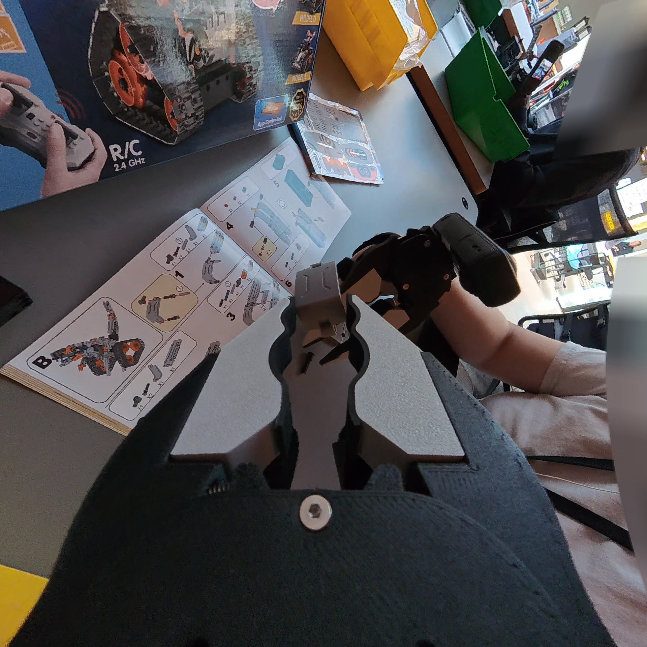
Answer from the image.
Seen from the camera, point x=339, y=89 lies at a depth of 44.9 cm.
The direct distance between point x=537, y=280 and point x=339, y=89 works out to 454.6 cm.
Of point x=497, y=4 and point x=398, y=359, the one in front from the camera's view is point x=398, y=359.
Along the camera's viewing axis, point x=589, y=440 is 32.2 cm out.
